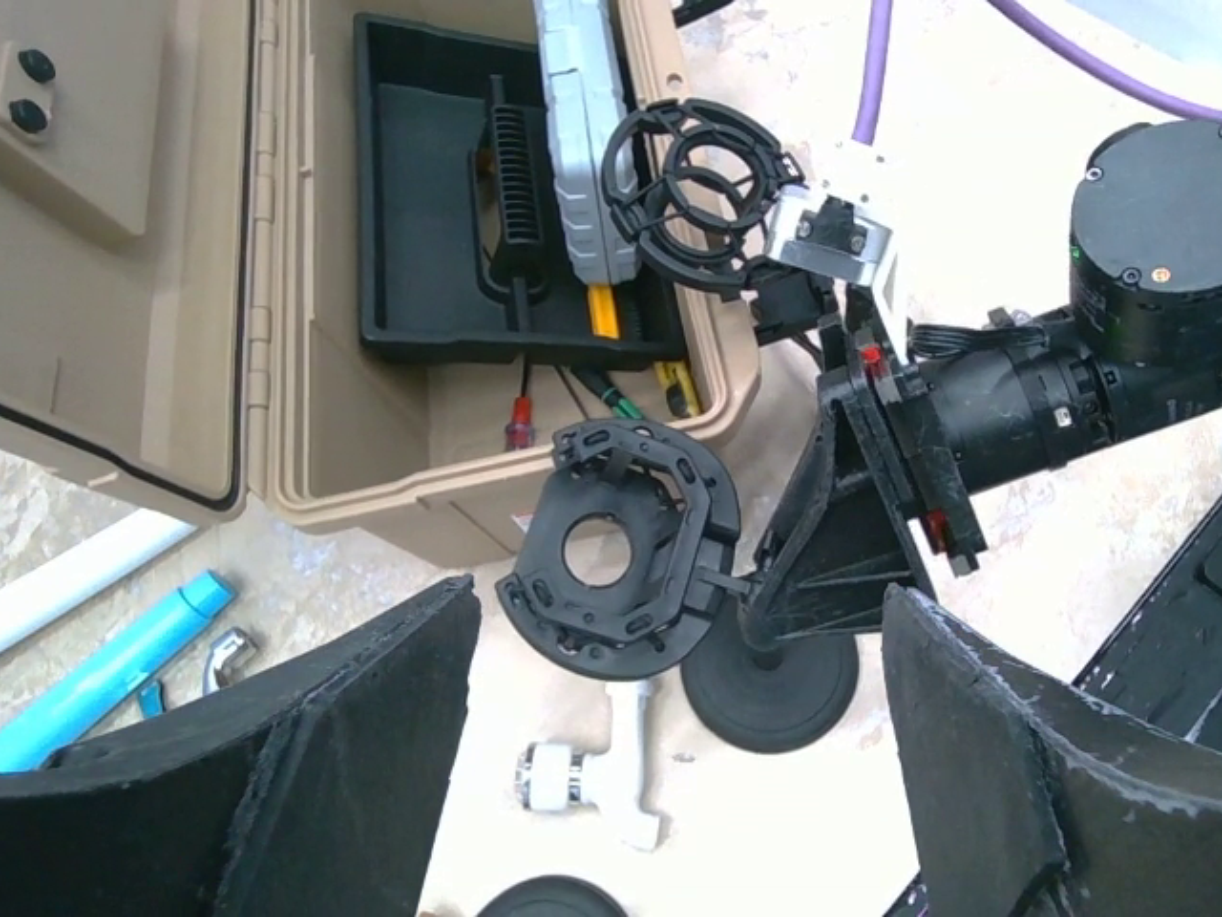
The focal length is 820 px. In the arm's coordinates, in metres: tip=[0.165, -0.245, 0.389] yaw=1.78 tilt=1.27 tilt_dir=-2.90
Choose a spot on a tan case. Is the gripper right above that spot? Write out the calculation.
Tan case: at (130, 253)
Spot straight below the gripper: (763, 765)
Error right in the image ≈ -0.295 m
Error up in the image ≈ 0.219 m
Image right, in the arm's axes = (cos(yaw), sin(yaw)) = (cos(1.78), sin(1.78)) = (-0.208, 0.978)
Image up, in the arm's axes = (-sin(yaw), cos(yaw)) = (-0.978, -0.208)
Move = error right · image right + error up · image up = -0.295 · (-0.208, 0.978) + 0.219 · (-0.978, -0.208) = (-0.153, -0.334) m
Target = tip + move = (0.165, -0.245) + (-0.153, -0.334) = (0.012, -0.579) m
Length of the move = √((-0.153)² + (-0.334)²) = 0.367 m
Lined up (within 0.02 m)? 0.367 ≥ 0.02, so no
